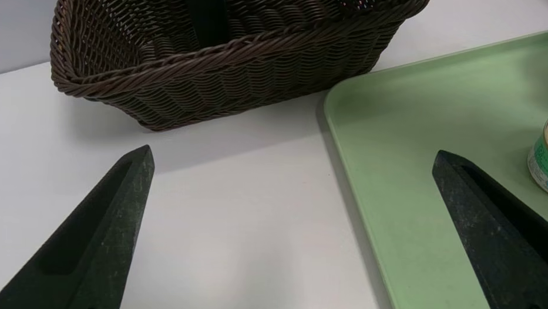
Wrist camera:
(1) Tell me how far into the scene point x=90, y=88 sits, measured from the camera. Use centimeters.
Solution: 27.0 centimeters
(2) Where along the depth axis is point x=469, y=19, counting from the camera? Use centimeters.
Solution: 40.3 centimeters
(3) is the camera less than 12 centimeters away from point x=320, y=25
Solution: No
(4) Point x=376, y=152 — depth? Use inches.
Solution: 12.6 inches
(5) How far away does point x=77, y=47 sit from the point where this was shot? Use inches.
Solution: 12.5 inches
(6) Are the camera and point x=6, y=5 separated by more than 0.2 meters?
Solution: Yes
